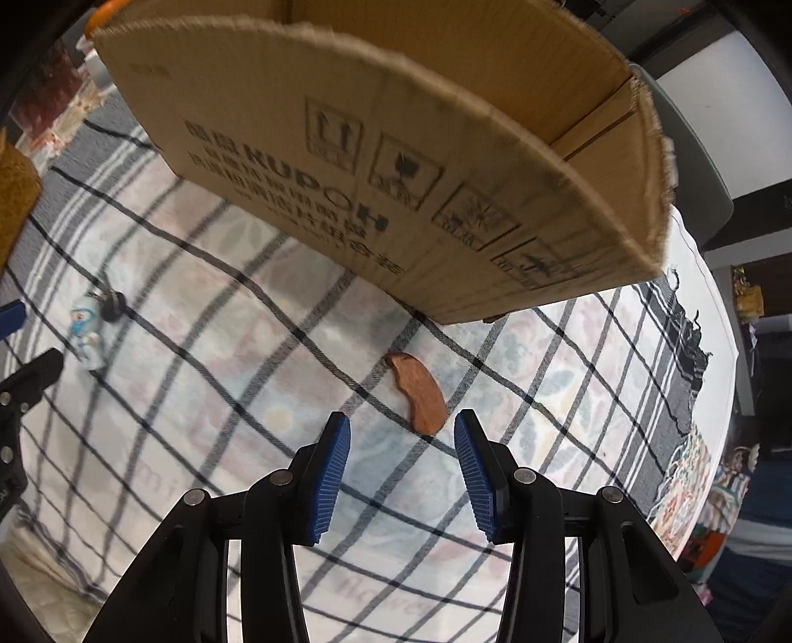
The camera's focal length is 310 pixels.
In the real world, how long is the brown scraper? Answer in m. 0.052m
Taking depth into account, what's the distance between the brown scraper @ <416, 383> and the cardboard box @ <471, 155>? Answer in m. 0.141m
gripper aperture needed for the brown scraper? Answer in m. 0.020m
Which one is less deep in the scene, the cardboard box or the brown scraper? the cardboard box
